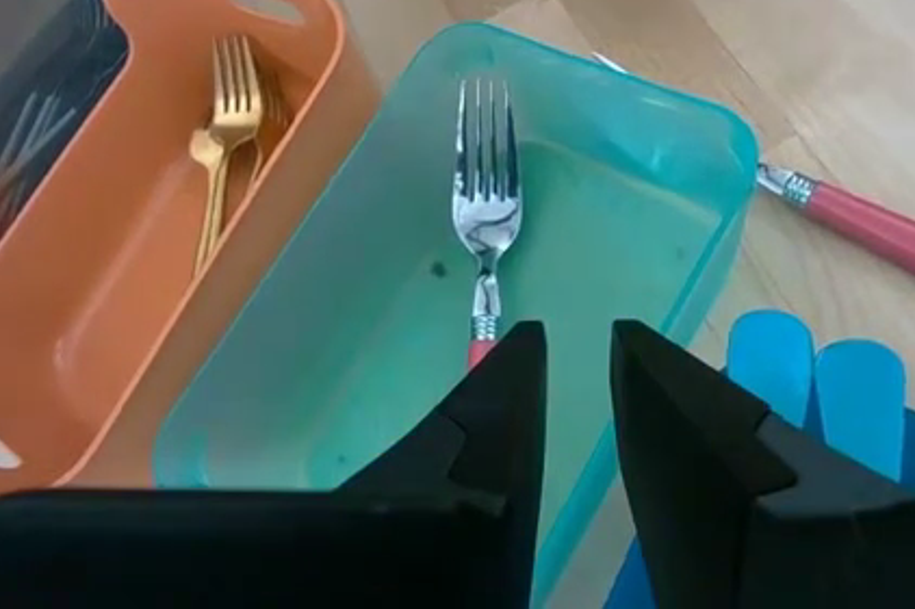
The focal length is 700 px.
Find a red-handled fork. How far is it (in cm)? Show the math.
Pixel: (484, 219)
Opposite edges: (452, 221), (521, 221)
Apparent size = 521 − 452 = 69 px
Real size ≈ 2.7 cm
Distance = focal length × real size / apparent size = 700 × 2.7 / 69 = 27.4 cm
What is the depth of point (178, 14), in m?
0.32
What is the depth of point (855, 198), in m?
0.24
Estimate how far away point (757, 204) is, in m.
0.26
